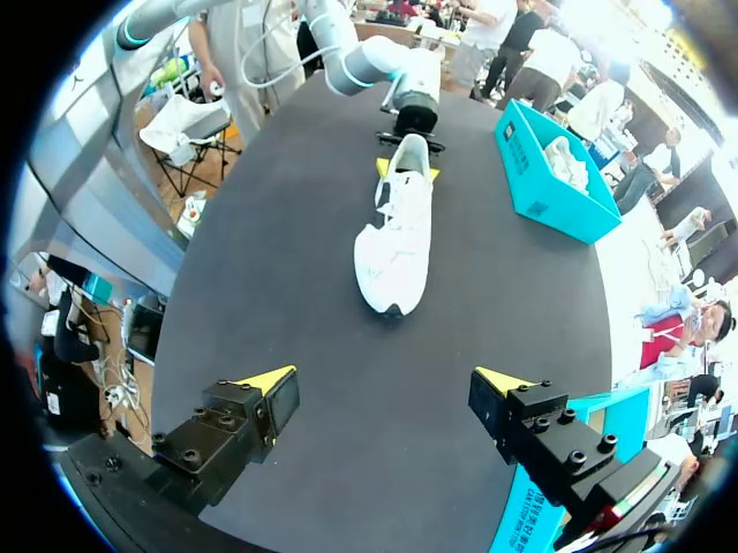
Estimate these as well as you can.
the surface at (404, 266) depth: 320 millimetres
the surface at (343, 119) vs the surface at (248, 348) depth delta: 211 millimetres
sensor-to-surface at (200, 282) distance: 321 millimetres
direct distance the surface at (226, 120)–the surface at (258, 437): 1639 millimetres
